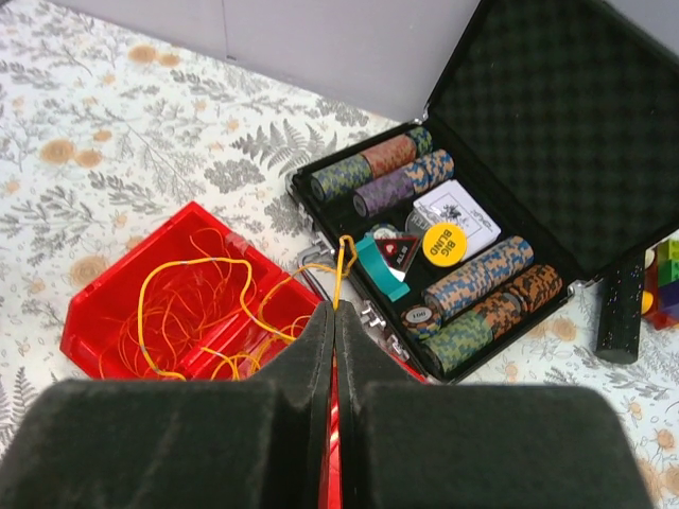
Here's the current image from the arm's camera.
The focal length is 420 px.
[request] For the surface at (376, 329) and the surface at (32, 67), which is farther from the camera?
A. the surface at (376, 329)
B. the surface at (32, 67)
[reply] B
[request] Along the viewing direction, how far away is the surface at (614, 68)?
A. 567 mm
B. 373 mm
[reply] B
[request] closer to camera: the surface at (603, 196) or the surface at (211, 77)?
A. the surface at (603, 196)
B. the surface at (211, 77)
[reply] A
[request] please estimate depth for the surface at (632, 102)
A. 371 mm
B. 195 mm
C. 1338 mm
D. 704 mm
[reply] A
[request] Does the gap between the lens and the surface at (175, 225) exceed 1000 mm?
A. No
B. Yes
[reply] A
